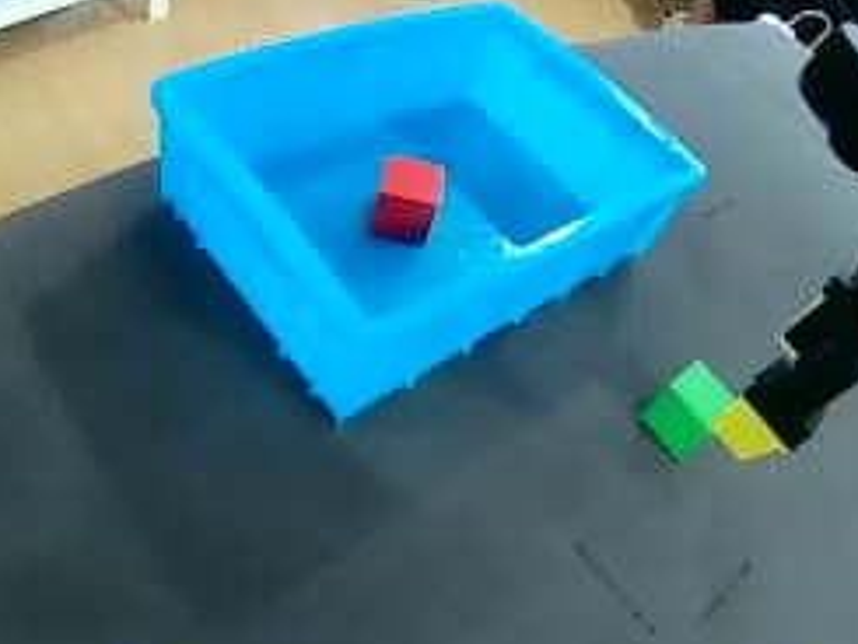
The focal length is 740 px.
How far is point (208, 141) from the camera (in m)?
0.265
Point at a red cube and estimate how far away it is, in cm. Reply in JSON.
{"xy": [411, 190], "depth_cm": 33.3}
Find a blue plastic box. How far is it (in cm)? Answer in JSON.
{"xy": [565, 180], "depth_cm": 41.6}
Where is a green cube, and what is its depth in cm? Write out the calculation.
Pixel: (684, 414)
Endpoints: (658, 441), (720, 379)
Apparent size = sqrt((720 - 658)^2 + (441 - 379)^2) = 88 px
Physical size: about 4.2 cm
Distance = focal length * physical size / apparent size = 740 * 4.2 / 88 = 35.3 cm
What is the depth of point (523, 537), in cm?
30.1
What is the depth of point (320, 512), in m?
0.284
